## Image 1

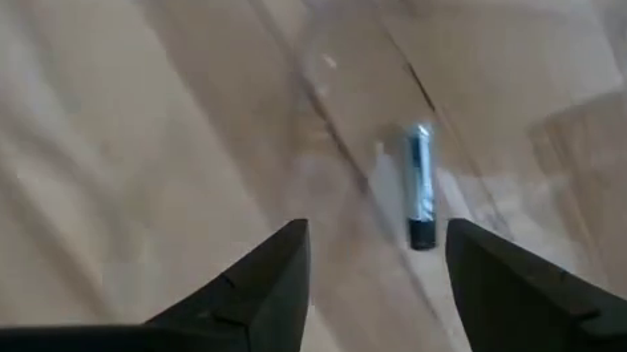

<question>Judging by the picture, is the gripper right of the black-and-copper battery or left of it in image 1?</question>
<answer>Left</answer>
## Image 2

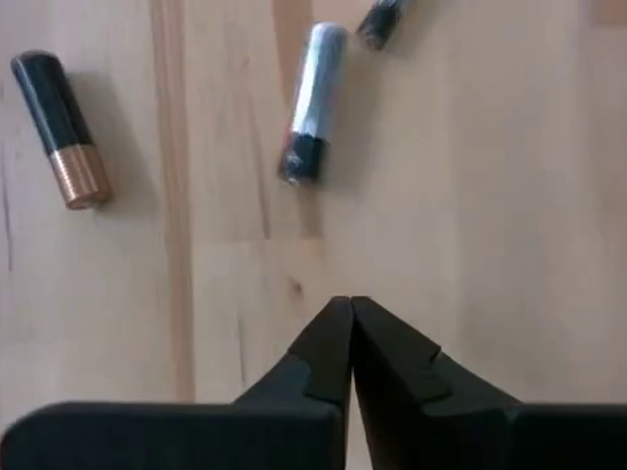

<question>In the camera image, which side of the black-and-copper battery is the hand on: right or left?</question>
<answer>Right</answer>
